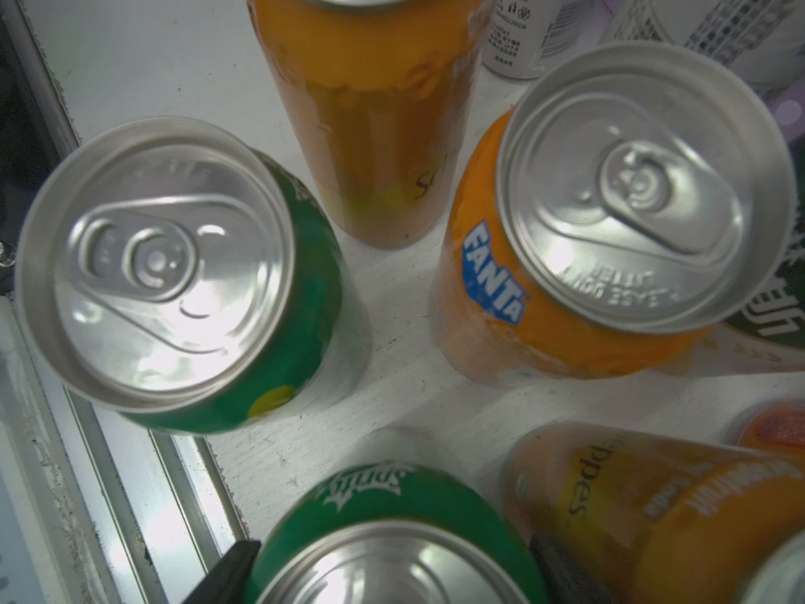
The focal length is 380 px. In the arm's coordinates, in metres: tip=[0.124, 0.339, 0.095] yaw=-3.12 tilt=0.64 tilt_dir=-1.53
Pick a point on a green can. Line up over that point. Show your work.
Green can: pixel (175, 259)
Where the gripper would land: (379, 482)
Offset right in the image ~ -0.041 m
Offset up in the image ~ 0.059 m
Image right, in the arm's axes = (cos(yaw), sin(yaw)) = (cos(-3.12), sin(-3.12)) = (-1.000, -0.022)
Image up, in the arm's axes = (-sin(yaw), cos(yaw)) = (0.022, -1.000)
Move = offset right * image right + offset up * image up = -0.041 * (-1.000, -0.022) + 0.059 * (0.022, -1.000) = (0.042, -0.058) m
New position = tip + move = (0.124, 0.339) + (0.042, -0.058) = (0.166, 0.281) m
Length of the move = sqrt(0.042**2 + (-0.058)**2) = 0.072 m
Lined up already (within 0.02 m)? 0.072 >= 0.02, so no
